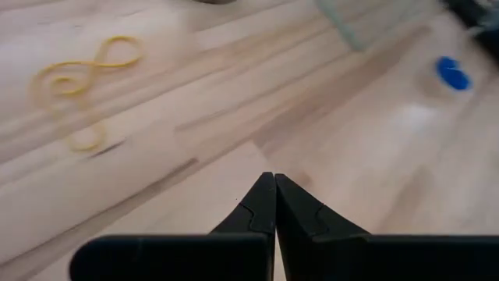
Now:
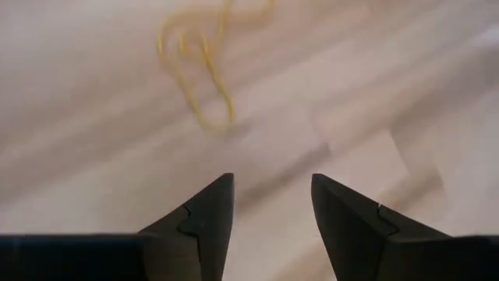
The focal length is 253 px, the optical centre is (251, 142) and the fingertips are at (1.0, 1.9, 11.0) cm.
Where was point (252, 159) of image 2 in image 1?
[121, 174]
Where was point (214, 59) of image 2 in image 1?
[84, 95]
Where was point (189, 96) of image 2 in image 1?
[58, 125]
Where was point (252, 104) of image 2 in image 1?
[122, 128]
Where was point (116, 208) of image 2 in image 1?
out of view
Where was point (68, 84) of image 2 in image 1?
out of view
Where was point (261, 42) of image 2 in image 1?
[130, 81]
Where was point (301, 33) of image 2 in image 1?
[166, 73]
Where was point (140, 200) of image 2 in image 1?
out of view
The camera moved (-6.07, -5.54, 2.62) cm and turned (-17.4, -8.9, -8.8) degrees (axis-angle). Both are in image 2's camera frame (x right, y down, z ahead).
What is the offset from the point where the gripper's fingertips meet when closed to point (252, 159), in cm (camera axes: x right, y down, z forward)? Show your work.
Match in image 1: (121, 174)
Lens distortion: small
Corrected for the turn = (121, 174) rotated by (17.4, 8.9, 8.8) degrees = (168, 80)
Parallax in x = 168 - 252 = -84 px
Pixels from centre = 168 - 251 = -83 px
Depth = (focal length * move right - pixels from centre * move ahead) / parallax = (253 * (-6.07) - (-83) * 2.62) / (-84) = (-1535.71 - (-217.46)) / (-84) = -1318.25 / (-84) = 15.7 cm
Right of the camera = (x - centre x) * depth / focal length = (252 - 251) * 15.7 / 253 = 0.1 cm
Down from the camera = (y - centre y) * depth / focal length = (159 - 142) * 15.7 / 253 = 1.1 cm
Offset = (right, down, depth) - fingertips = (0.1, 1.1, 15.7) - (1.0, 1.9, 11.0) = (-0.9, -0.8, 4.7) cm
Between the fingers? no
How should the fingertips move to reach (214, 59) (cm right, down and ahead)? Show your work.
Match in image 1: (84, 95)
Lens distortion: small
Corrected for the turn = (84, 95) rotated by (17.4, 8.9, 8.8) degrees = (135, -8)
Parallax in x = 135 - 214 = -79 px
Pixels from centre = 135 - 251 = -116 px
Depth = (focal length * move right - pixels from centre * move ahead) / parallax = (253 * (-6.07) - (-116) * 2.62) / (-79) = (-1535.71 - (-303.92)) / (-79) = -1231.79 / (-79) = 15.6 cm
Right of the camera = (x - centre x) * depth / focal length = (214 - 251) * 15.6 / 253 = -2.3 cm
Down from the camera = (y - centre y) * depth / focal length = (59 - 142) * 15.6 / 253 = -5.1 cm
Offset = (right, down, depth) - fingertips = (-2.3, -5.1, 15.6) - (1.0, 1.9, 11.0) = (-3.3, -7.0, 4.6) cm
Between the fingers? no
